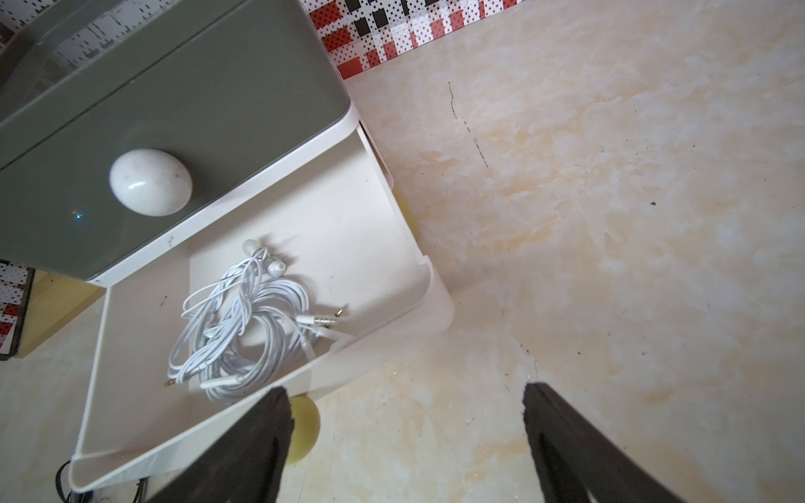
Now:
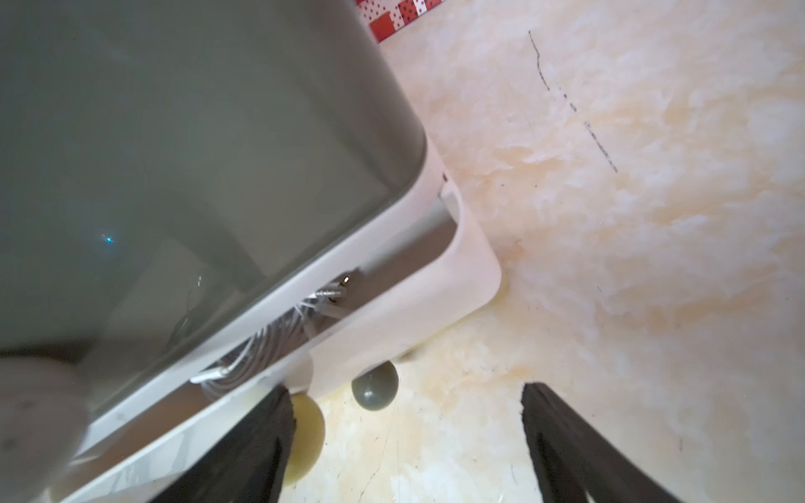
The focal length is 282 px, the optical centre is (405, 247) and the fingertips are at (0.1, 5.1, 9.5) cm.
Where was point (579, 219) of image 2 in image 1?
[464, 193]
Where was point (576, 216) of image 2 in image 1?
[463, 192]
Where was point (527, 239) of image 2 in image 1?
[433, 206]
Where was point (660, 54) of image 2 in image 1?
[517, 103]
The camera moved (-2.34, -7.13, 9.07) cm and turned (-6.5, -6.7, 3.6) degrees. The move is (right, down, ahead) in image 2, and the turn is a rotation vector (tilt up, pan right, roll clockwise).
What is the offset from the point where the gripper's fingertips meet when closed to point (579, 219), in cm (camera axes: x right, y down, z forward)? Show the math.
In image 1: (464, 193)
Lens distortion: small
With the camera's turn undone = (464, 193) rotated by (6.5, 6.7, -3.6) degrees = (497, 152)
Shift in x = 497 − 579 = -82 px
Pixels from centre = 497 − 405 = 92 px
Depth = (focal length × move right − pixels from centre × move ahead) / shift = (282 × (-2.34) − 92 × 9.07) / (-82) = (-659.88 − 834.44) / (-82) = -1494.32 / (-82) = 18.2 cm
Right of the camera = (x − centre x) × depth / focal length = (579 − 405) × 18.2 / 282 = 11.2 cm
Down from the camera = (y − centre y) × depth / focal length = (219 − 247) × 18.2 / 282 = -1.8 cm
Offset = (right, down, depth) − fingertips = (11.2, -1.8, 18.2) − (0.1, 5.1, 9.5) = (11.1, -6.9, 8.7) cm
Would the fingertips close on that exact spot? no
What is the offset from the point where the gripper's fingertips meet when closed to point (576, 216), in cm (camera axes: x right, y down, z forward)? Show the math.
In image 1: (463, 192)
Lens distortion: small
With the camera's turn undone = (463, 192) rotated by (6.5, 6.7, -3.6) degrees = (496, 151)
Shift in x = 496 − 576 = -80 px
Pixels from centre = 496 − 405 = 91 px
Depth = (focal length × move right − pixels from centre × move ahead) / shift = (282 × (-2.34) − 91 × 9.07) / (-80) = (-659.88 − 825.37) / (-80) = -1485.25 / (-80) = 18.6 cm
Right of the camera = (x − centre x) × depth / focal length = (576 − 405) × 18.6 / 282 = 11.3 cm
Down from the camera = (y − centre y) × depth / focal length = (216 − 247) × 18.6 / 282 = -2.0 cm
Offset = (right, down, depth) − fingertips = (11.3, -2.0, 18.6) − (0.1, 5.1, 9.5) = (11.2, -7.1, 9.1) cm
Would the fingertips close on that exact spot? no
